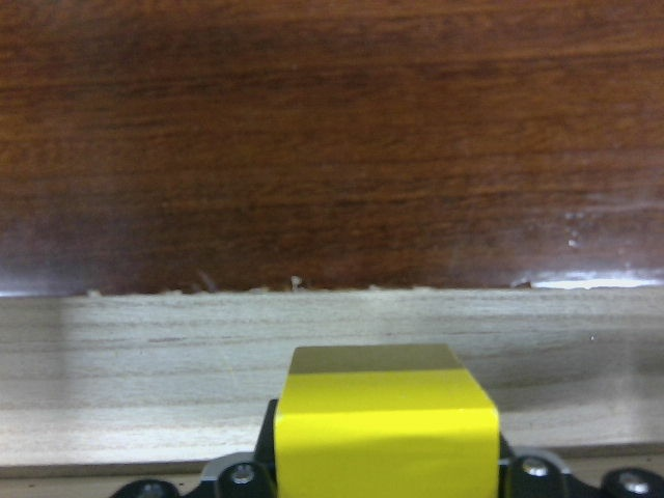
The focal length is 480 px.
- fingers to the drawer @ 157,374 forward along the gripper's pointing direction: 43 mm
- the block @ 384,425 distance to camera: 113 mm
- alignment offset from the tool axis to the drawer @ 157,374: Left 88 mm and up 0 mm
